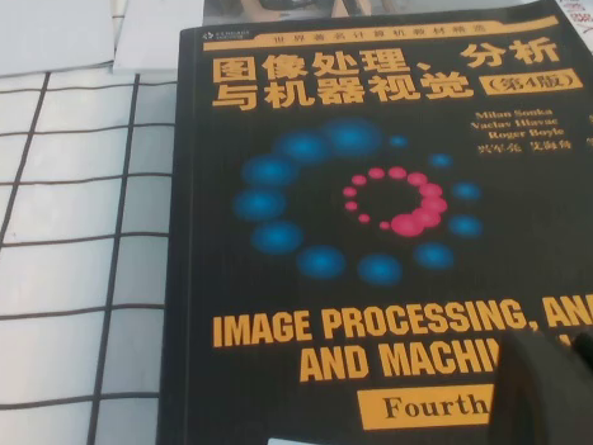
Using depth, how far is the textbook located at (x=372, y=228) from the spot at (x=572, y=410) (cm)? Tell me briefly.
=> About 18.1 cm apart.
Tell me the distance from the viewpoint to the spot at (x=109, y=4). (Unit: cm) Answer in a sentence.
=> It's 47.2 cm away.
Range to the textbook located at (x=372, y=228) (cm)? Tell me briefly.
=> Close to 27.1 cm.
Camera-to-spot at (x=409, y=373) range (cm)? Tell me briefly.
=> Roughly 22.4 cm.
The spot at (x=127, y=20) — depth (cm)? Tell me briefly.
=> 45.7 cm or so.
